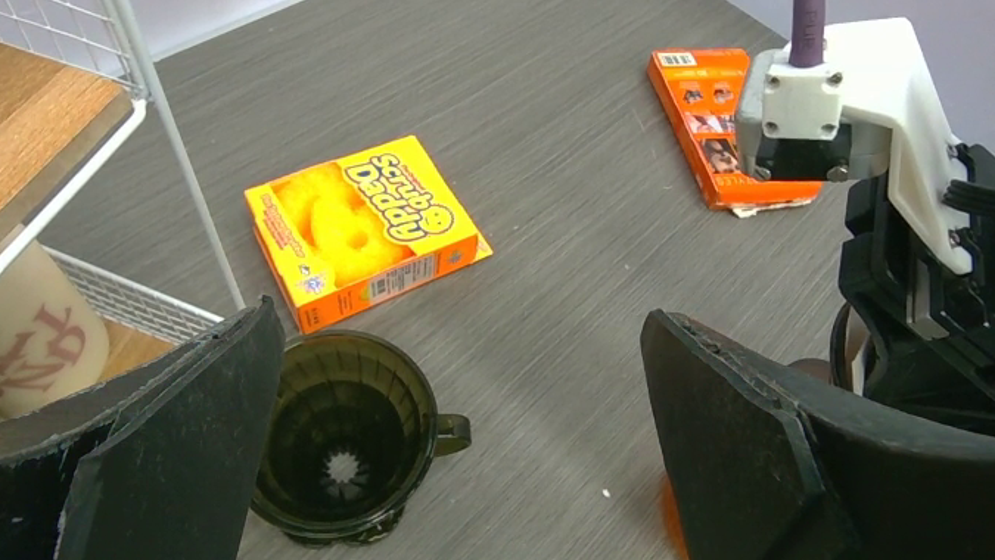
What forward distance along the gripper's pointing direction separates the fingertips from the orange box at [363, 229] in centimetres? 21.0 cm
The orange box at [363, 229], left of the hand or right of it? left
